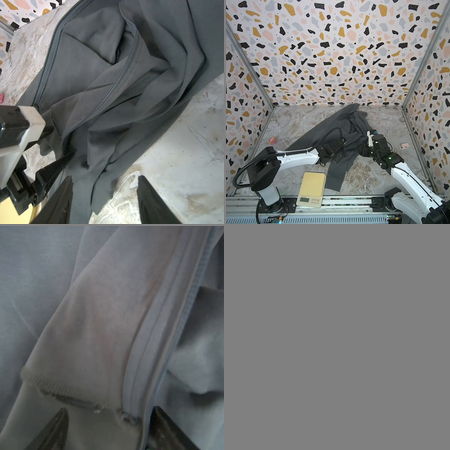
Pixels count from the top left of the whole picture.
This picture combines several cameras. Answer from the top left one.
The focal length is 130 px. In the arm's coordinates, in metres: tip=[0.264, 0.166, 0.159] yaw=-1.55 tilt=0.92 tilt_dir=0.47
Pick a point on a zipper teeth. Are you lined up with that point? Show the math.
Zipper teeth: pixel (115, 83)
Where the gripper would land if lowered straight down: (145, 168)
Error right in the picture ≈ -0.003 m
Error up in the picture ≈ 0.098 m
Picture right, in the arm's axes = (cos(yaw), sin(yaw)) = (cos(-1.55), sin(-1.55)) = (0.021, -1.000)
Picture up, in the arm's axes = (-sin(yaw), cos(yaw)) = (1.000, 0.021)
Move = error right × picture right + error up × picture up = -0.003 × (0.021, -1.000) + 0.098 × (1.000, 0.021) = (0.098, 0.005) m
Target = tip + move = (0.264, 0.166) + (0.098, 0.005) = (0.362, 0.171) m
Length of the move = √(0.098² + 0.005²) = 0.098 m
Lined up (within 0.02 m)? 0.098 ≥ 0.02, so no
